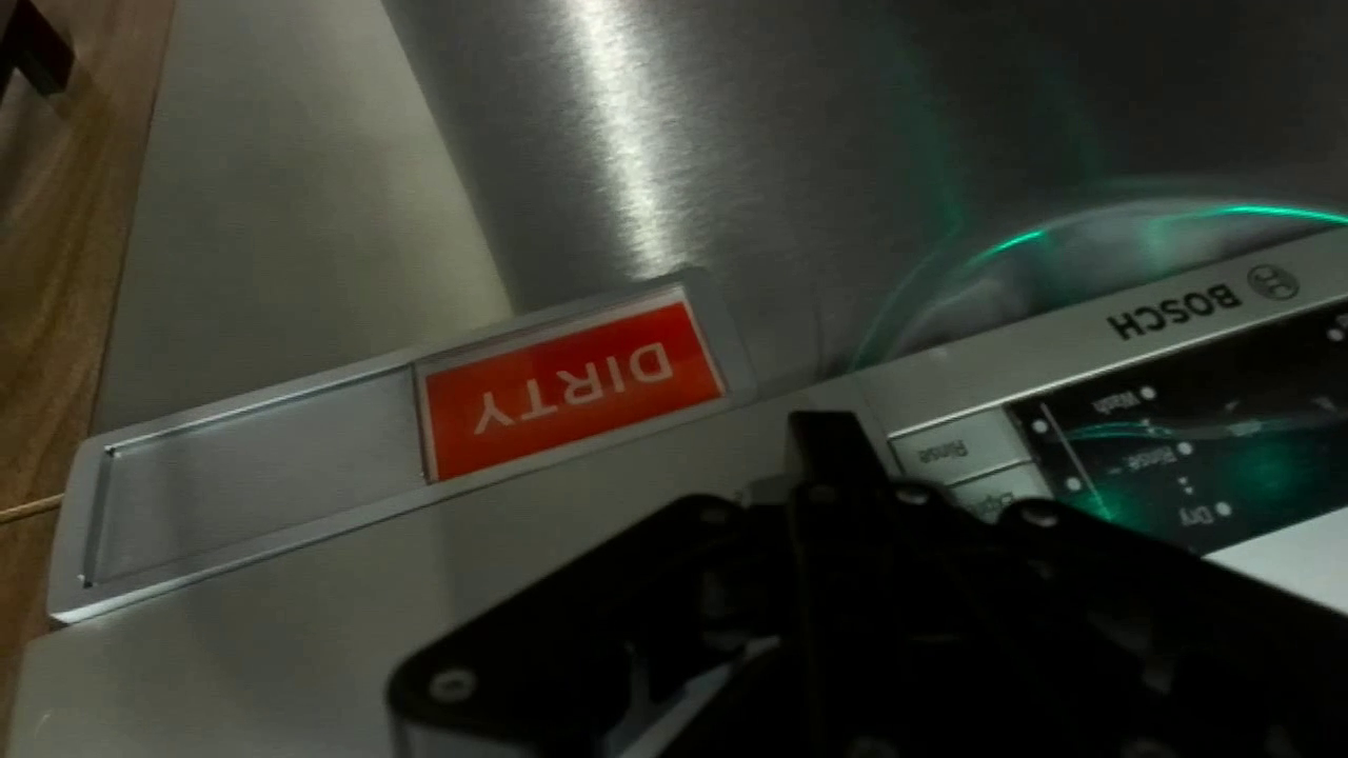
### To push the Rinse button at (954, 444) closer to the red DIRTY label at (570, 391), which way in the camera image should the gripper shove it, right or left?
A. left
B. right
A

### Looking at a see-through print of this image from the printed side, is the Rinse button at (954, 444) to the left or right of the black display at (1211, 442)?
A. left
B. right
A

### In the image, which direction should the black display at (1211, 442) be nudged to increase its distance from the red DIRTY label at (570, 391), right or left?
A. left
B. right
B

